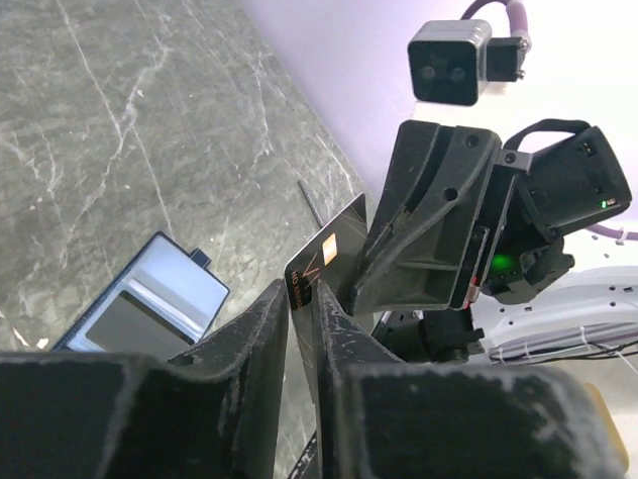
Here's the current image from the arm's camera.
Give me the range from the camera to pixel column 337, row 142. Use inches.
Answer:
32.7 in, roughly.
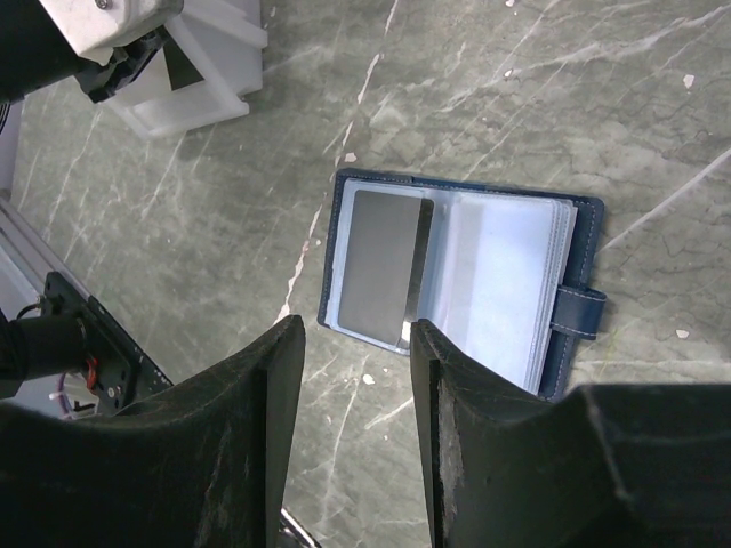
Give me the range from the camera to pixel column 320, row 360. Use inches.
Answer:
12.2 in, roughly.
